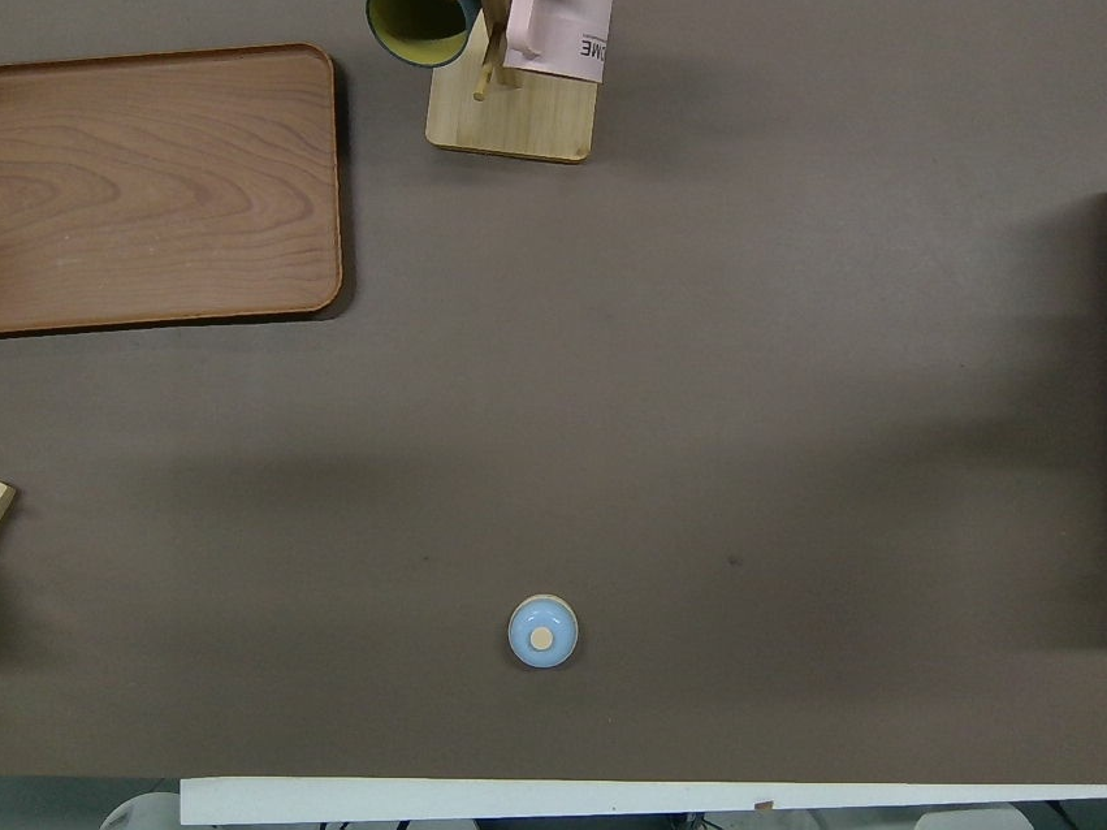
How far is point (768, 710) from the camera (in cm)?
82.2
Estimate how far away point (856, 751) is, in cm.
81.8
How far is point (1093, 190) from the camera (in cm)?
87.5
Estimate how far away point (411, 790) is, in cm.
81.5
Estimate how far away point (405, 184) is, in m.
0.87
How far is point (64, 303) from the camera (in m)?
0.85
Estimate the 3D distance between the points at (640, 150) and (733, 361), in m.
0.23
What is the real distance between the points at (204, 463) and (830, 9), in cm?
75.2
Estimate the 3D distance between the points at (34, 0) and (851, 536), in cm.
95.6
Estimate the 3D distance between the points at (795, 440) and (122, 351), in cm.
64.4
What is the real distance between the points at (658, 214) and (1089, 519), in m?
0.50
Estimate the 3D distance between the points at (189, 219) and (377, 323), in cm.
20.6
